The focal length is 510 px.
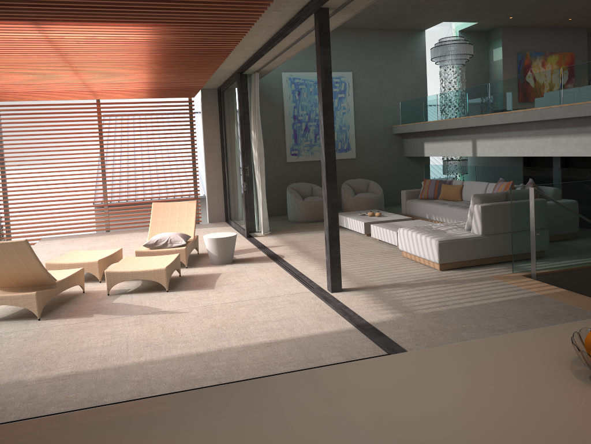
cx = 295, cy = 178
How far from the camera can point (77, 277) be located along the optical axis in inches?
228

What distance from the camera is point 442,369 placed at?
141 centimetres

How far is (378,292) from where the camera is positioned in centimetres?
529

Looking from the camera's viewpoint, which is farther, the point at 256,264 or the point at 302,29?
the point at 256,264

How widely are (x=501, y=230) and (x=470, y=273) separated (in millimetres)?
741

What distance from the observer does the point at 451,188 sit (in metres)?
9.74

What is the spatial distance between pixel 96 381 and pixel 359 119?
31.6 feet

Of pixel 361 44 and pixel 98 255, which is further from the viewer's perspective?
pixel 361 44

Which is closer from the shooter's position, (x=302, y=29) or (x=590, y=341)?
(x=590, y=341)

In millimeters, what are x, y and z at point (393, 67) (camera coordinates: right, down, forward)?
(2407, -2715, 12475)

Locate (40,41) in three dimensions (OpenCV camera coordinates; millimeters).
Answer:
(-2638, -1418, 5280)

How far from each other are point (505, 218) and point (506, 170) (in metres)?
4.00

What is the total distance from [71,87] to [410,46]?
7883 mm

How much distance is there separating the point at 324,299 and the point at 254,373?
1.69m

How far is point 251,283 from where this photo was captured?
600 centimetres

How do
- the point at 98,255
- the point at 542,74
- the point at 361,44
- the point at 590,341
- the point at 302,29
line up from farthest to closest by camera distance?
1. the point at 361,44
2. the point at 542,74
3. the point at 98,255
4. the point at 302,29
5. the point at 590,341

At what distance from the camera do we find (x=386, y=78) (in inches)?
489

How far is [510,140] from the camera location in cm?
895

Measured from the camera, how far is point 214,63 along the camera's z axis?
23.4 feet

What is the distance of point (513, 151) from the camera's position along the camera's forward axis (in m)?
8.90

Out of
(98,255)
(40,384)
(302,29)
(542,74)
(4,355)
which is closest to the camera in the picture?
(40,384)

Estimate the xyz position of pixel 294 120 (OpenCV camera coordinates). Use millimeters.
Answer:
(-20, -1352, 11790)

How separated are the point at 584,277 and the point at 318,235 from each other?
4214mm
